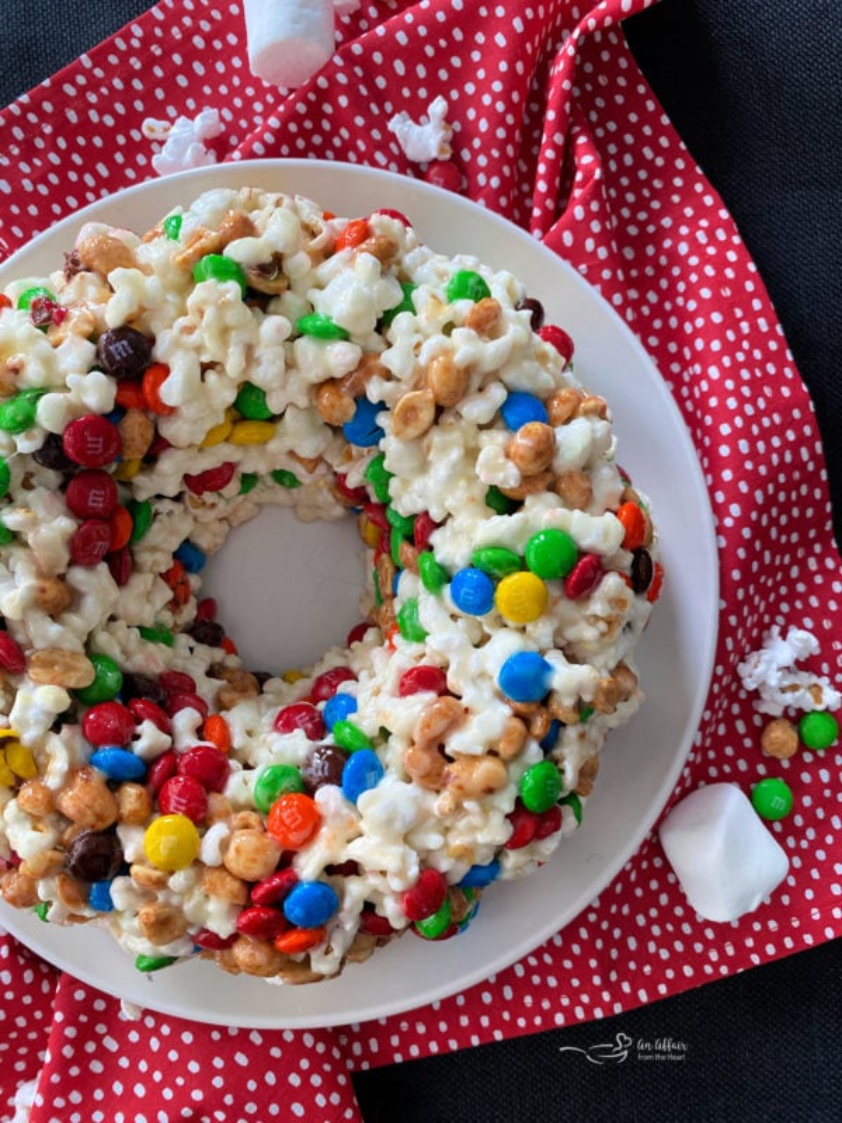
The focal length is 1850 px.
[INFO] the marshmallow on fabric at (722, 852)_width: 0.03 meters
